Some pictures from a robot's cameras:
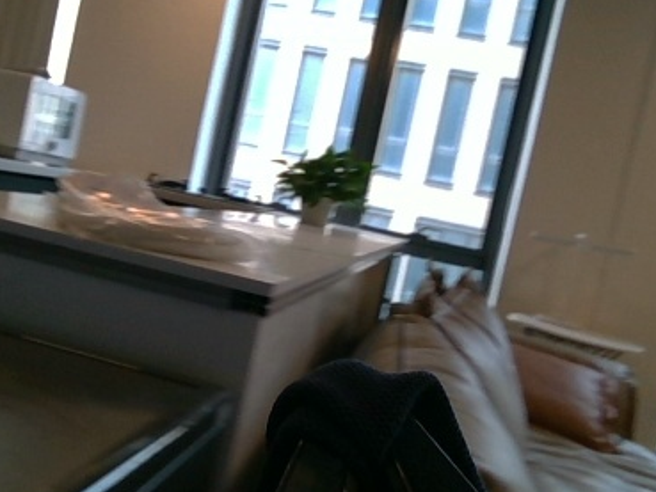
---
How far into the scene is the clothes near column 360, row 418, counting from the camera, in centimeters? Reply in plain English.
It's 8.6 cm away.
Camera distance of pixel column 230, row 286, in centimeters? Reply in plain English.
Maybe 77.9 cm.
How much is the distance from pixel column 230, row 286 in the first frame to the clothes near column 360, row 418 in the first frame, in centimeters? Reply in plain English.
~70.2 cm
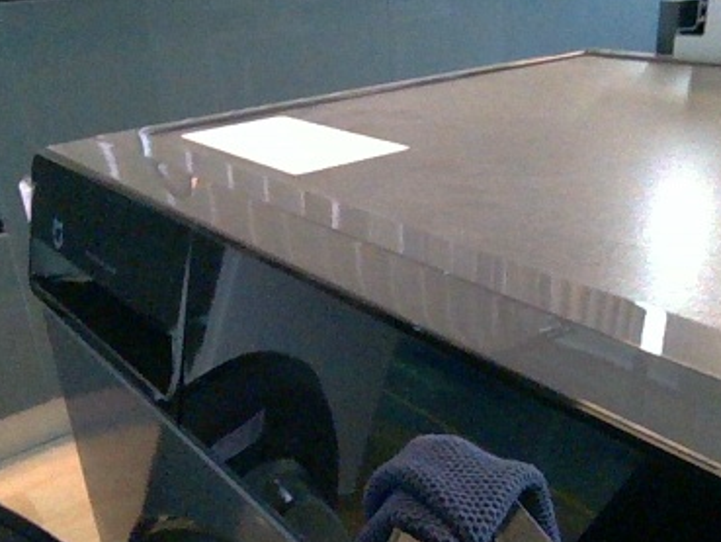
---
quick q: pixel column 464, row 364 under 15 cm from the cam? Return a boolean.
False
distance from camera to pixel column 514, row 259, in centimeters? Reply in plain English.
Its depth is about 26.5 cm.
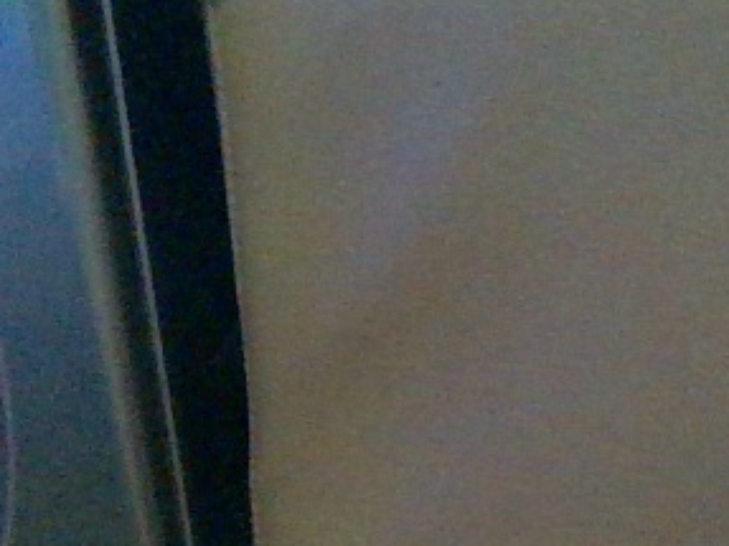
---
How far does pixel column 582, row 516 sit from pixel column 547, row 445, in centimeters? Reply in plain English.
My estimate is 3.4 cm.
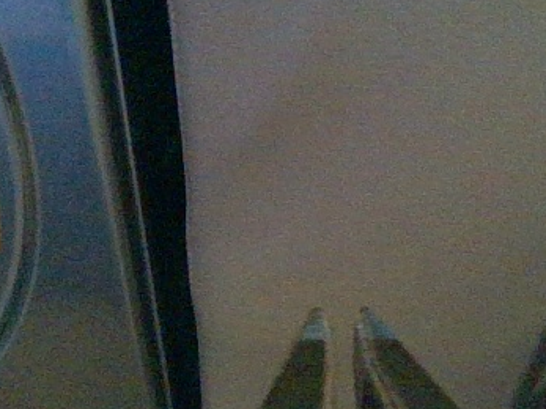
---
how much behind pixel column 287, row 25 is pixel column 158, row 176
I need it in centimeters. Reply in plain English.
About 6.8 cm further away.
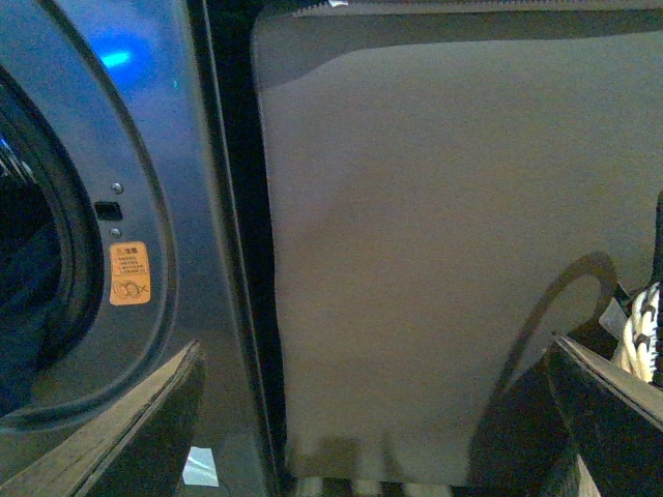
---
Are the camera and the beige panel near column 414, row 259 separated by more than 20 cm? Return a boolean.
True
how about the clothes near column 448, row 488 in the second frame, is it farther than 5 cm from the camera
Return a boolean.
True
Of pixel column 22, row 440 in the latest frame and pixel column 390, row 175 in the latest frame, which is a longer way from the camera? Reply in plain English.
Looks like pixel column 22, row 440 in the latest frame.
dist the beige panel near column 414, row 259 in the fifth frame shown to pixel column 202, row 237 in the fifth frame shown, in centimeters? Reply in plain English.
Roughly 17.0 cm.
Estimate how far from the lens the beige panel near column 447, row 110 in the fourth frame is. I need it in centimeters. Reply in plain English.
Looks like 31.3 cm.
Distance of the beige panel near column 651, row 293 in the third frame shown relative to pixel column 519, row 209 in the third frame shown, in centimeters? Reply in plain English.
Around 5.0 cm, point to point.
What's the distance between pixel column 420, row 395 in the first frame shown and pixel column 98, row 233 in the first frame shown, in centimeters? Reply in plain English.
roughly 77.0 cm
